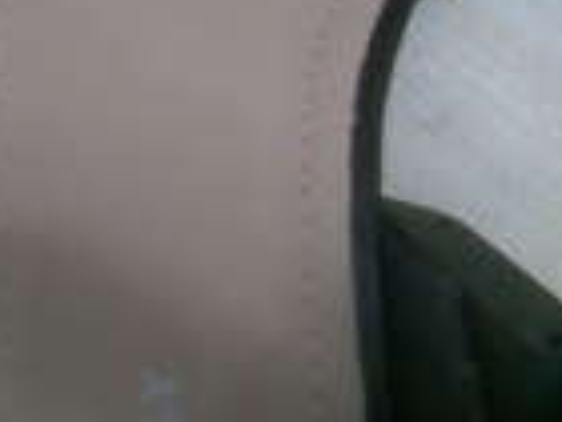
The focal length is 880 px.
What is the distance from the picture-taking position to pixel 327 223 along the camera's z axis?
0.090m

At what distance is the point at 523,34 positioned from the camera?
13.3 cm

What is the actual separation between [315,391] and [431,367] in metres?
0.011

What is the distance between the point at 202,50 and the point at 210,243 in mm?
20

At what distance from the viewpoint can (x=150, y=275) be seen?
0.085 meters

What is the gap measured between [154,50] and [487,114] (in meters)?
0.060

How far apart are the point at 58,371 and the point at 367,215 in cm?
3.4

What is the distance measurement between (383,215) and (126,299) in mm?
29

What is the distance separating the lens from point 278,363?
0.282 feet

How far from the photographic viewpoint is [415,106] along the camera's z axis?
131 mm

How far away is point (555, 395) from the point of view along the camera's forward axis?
0.247 ft

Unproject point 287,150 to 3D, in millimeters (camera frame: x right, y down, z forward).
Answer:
(0, -6, 91)

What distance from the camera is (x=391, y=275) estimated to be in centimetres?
9.1

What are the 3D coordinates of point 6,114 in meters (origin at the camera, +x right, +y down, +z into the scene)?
(-0.028, -0.010, 0.086)

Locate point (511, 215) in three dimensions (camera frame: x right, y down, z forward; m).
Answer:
(0.031, 0.001, 0.135)

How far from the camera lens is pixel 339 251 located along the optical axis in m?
0.090

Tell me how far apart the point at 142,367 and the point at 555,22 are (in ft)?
0.269

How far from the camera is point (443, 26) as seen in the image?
131mm
